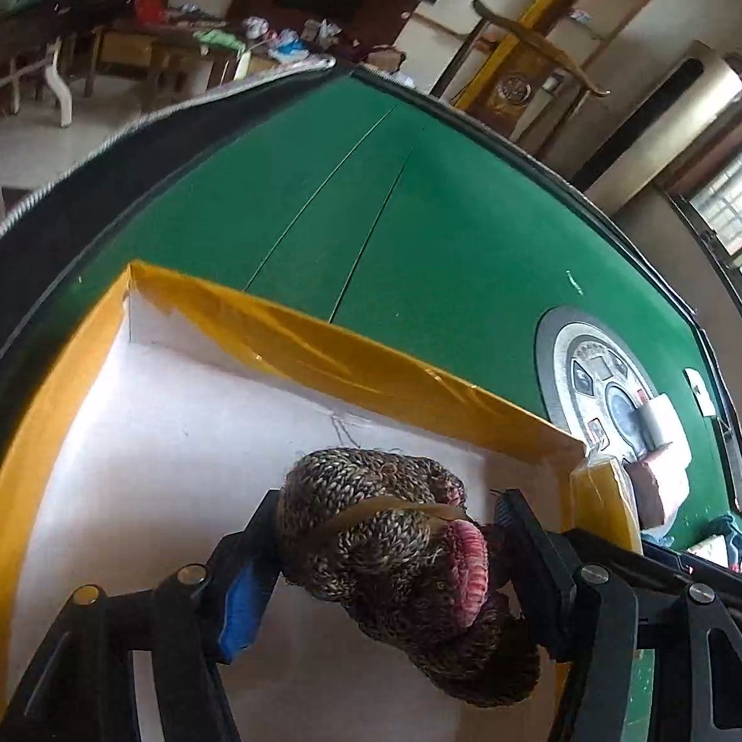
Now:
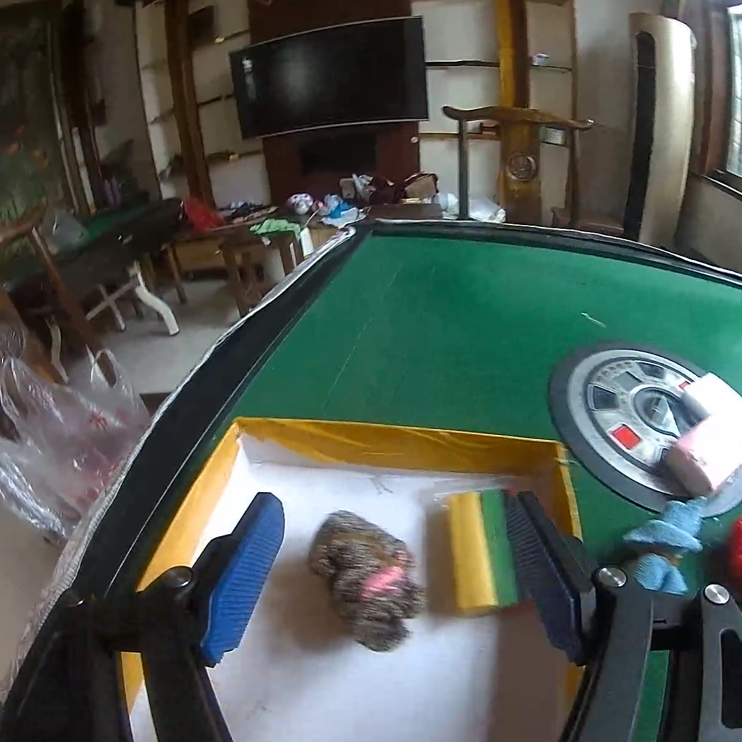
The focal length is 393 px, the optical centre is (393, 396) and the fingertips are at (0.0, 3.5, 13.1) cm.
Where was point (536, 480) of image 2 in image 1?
[541, 475]
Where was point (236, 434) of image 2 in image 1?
[126, 290]
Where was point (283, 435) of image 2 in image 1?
[208, 314]
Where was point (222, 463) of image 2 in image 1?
[101, 334]
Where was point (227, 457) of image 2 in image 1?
[109, 325]
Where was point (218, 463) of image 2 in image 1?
[95, 332]
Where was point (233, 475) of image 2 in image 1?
[109, 355]
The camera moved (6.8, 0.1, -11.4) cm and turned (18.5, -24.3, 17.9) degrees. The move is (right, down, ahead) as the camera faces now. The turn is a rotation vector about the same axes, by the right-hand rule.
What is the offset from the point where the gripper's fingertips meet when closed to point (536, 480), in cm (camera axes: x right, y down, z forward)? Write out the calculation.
In image 1: (541, 475)
Lens distortion: small
Without the rotation = (541, 475) rotated by (-18.5, 24.3, -17.9) degrees = (882, 566)
Shift in x = 882 - 536 = 346 px
Pixels from centre = 882 - 393 = 489 px
Depth = (focal length × move right - pixels from centre × move ahead) / shift = (393 × 6.8 - 489 × (-11.4)) / 346 = (2672.4 - (-5574.6)) / 346 = 8247 / 346 = 23.8 cm
Right of the camera ≈ 9.3 cm
Down from the camera ≈ 5.5 cm
From the fingertips = (right, down, depth) - fingertips = (9.3, 5.5, 23.8) - (0.0, 3.5, 13.1) = (9.3, 2.0, 10.7) cm
Between the fingers? no
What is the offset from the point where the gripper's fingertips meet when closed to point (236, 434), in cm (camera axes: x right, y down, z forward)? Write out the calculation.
In image 1: (126, 290)
Lens distortion: too large to triangulate
Depth ≈ 26.1 cm
Right of the camera ≈ -11.1 cm
Down from the camera ≈ 2.7 cm
From the fingertips = (right, down, depth) - fingertips = (-11.1, 2.7, 26.1) - (0.0, 3.5, 13.1) = (-11.1, -0.8, 13.0) cm
Between the fingers? no
